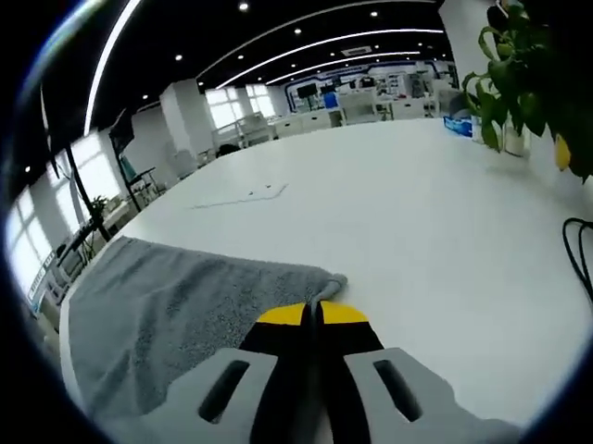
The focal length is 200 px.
> The towel located at 167,314 to the spot at pixel 304,217, how far?
a) 196 millimeters b) 373 millimeters c) 102 millimeters
a)
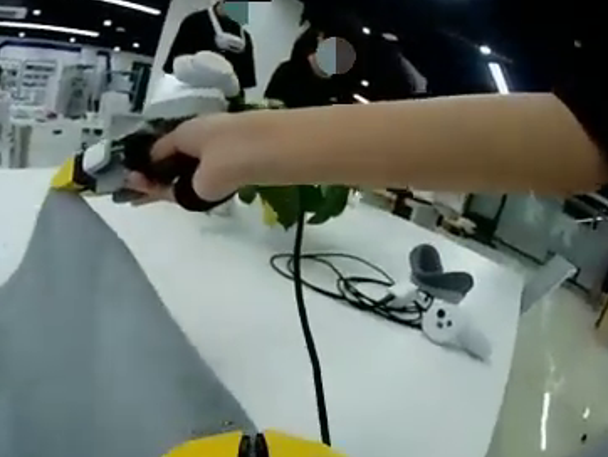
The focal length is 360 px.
> The spot at pixel 59,444 to the white table located at 412,367, how far?
a) 422 millimeters b) 195 millimeters c) 90 millimeters d) 914 millimeters
a)
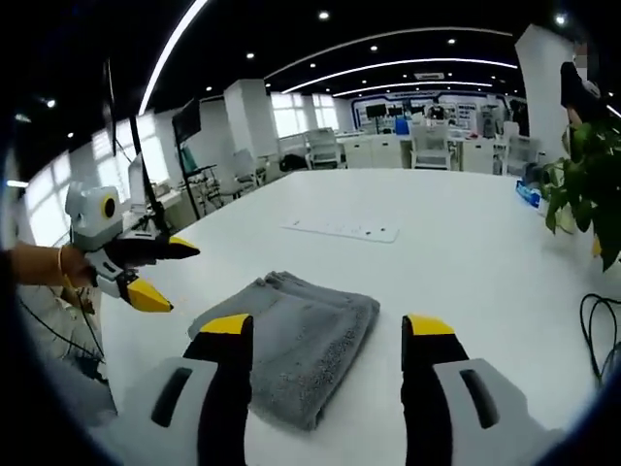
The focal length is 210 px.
> The spot at pixel 340,343 to the power strip located at 339,230, how far?
a) 141 millimeters b) 31 millimeters c) 66 millimeters d) 298 millimeters
d)
